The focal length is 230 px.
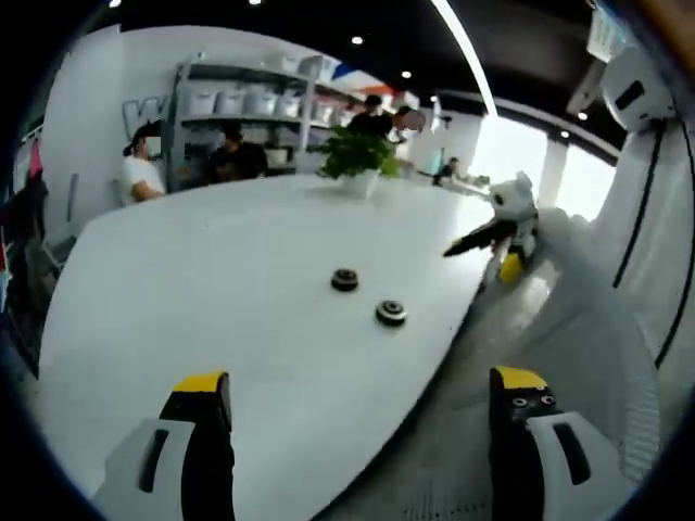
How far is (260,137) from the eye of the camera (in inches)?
93.52

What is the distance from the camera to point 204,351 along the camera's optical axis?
21.4cm

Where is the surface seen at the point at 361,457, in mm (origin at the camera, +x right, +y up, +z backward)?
(5, -166, -148)

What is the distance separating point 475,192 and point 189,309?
325.9 cm

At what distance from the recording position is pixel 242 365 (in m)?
0.213

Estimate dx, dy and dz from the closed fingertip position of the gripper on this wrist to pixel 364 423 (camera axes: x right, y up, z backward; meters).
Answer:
(0.005, -0.090, -0.064)

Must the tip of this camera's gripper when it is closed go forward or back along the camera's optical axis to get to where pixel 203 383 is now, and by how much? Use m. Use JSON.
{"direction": "back", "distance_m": 0.036}

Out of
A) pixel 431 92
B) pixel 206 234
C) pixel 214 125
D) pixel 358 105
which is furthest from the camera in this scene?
pixel 431 92

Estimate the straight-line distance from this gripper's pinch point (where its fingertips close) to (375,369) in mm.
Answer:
138

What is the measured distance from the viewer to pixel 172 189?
1.703 m

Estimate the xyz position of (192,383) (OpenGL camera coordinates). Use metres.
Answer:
(-0.075, -0.055, -0.077)

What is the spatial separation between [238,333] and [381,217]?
593mm

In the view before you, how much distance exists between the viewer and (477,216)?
3.521 feet

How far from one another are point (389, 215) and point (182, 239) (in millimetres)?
634

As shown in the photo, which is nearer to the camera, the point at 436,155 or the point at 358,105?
the point at 436,155

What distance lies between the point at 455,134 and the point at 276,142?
3979mm

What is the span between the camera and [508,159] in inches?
145.60

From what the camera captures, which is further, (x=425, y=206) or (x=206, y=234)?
(x=425, y=206)

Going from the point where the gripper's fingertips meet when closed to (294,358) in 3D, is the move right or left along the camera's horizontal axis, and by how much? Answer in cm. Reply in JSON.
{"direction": "left", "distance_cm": 7.0}

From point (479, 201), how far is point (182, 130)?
9.546ft

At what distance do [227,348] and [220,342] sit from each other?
14mm

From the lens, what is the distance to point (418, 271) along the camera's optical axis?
0.453 metres

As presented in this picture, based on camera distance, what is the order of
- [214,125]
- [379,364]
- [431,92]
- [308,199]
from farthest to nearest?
[431,92] → [214,125] → [308,199] → [379,364]

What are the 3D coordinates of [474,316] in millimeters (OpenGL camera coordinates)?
(199, -86, -344)

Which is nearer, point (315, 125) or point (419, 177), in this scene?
point (419, 177)

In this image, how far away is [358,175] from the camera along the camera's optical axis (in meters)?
0.922

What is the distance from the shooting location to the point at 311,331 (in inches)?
10.89
